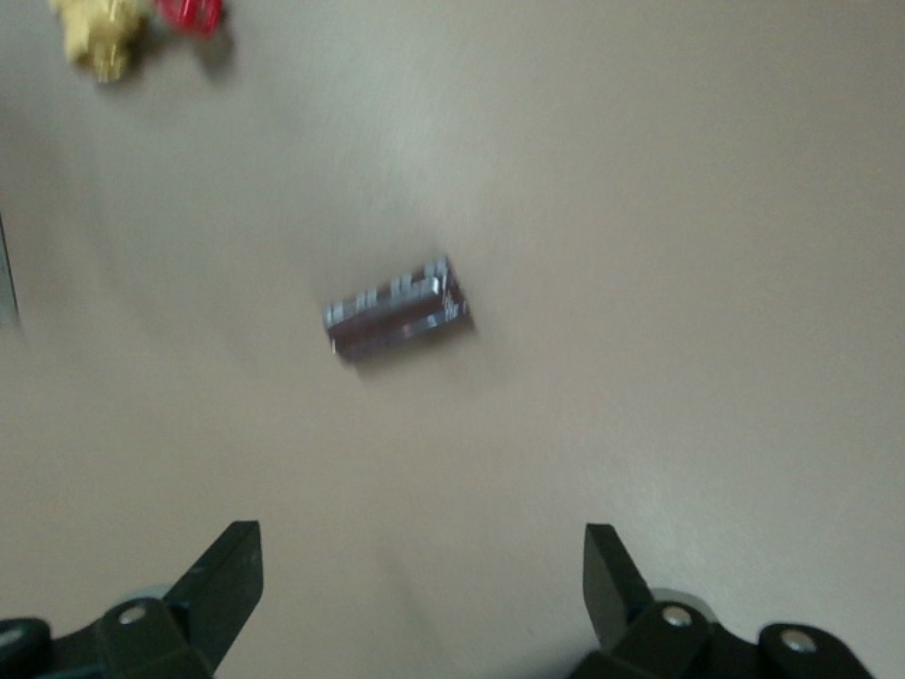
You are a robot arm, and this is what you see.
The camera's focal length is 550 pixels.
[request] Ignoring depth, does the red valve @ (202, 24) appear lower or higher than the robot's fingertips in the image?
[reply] Higher
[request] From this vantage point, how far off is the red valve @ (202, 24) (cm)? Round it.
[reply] Approx. 25 cm
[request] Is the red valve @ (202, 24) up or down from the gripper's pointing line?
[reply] Up
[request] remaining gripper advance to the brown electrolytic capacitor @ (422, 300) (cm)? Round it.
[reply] Approx. 8 cm
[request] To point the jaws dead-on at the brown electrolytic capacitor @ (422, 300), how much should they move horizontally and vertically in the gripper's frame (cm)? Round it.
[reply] 0 cm left, then 7 cm up
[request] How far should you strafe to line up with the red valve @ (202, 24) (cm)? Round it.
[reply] 11 cm left
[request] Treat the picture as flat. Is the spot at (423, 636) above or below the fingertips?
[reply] Below
